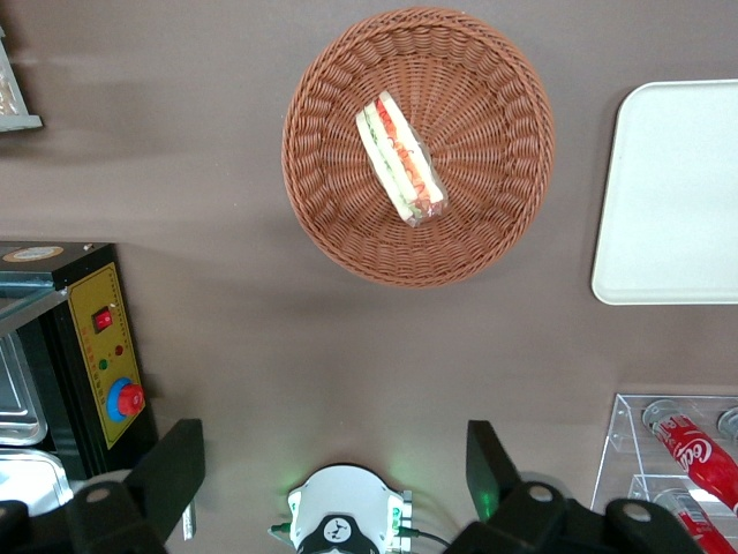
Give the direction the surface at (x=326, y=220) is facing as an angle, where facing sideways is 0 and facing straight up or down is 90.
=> 30°.
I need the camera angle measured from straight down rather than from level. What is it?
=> 21°.
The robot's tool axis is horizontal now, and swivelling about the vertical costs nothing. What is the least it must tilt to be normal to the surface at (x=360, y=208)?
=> 87°.
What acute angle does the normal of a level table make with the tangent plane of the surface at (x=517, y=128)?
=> 29°.
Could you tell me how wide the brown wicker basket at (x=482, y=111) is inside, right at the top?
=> 27 cm.
